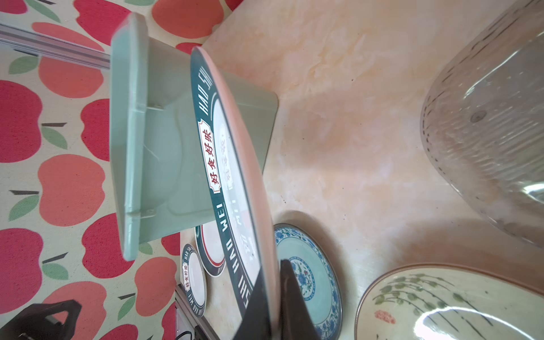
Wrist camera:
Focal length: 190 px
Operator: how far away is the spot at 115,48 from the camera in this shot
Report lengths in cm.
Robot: About 38.3 centimetres from the camera.
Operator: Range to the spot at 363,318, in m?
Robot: It's roughly 0.182 metres from the lens.
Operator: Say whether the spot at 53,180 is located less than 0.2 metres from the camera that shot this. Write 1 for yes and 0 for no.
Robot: 0
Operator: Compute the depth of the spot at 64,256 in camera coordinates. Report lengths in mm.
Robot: Somewhere near 527 millimetres.
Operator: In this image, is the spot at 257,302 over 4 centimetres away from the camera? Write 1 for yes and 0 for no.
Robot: 1
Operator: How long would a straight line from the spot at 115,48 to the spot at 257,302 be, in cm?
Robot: 51.9 centimetres
